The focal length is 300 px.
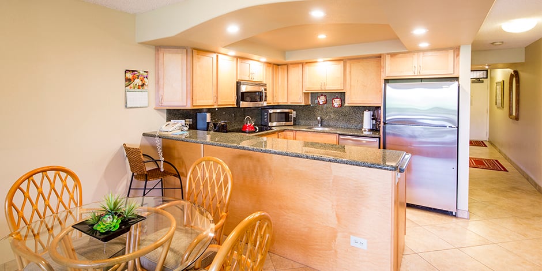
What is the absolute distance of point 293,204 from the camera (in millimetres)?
2531

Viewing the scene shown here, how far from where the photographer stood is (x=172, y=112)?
3934 millimetres

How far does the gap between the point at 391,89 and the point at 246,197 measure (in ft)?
8.04

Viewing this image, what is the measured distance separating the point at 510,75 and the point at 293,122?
464 cm

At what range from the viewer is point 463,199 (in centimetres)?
368

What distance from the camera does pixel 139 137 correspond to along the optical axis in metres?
3.52

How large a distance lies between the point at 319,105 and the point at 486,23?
2.62 meters

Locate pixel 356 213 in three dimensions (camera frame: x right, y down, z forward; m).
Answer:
(0.63, 0.58, 2.23)

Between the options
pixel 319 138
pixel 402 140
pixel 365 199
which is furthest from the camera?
pixel 319 138

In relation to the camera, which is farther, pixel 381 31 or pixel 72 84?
pixel 381 31

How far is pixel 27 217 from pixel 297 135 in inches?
141

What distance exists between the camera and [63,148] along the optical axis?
9.36ft

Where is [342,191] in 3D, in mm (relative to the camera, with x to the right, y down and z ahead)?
(538, 425, 2270)

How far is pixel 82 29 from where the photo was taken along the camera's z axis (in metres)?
2.92

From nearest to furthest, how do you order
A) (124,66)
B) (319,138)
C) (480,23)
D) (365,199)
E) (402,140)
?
(365,199) < (480,23) < (124,66) < (402,140) < (319,138)

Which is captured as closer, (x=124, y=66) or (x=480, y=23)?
(x=480, y=23)

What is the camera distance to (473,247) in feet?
9.46

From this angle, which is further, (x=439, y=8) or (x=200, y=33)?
(x=200, y=33)

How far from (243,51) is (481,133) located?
9.15 m

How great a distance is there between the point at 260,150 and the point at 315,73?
111 inches

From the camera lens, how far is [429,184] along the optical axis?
382 cm

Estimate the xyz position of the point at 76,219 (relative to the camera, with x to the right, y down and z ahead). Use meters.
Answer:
(-1.24, 0.53, 1.91)

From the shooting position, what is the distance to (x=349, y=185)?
2.23 metres
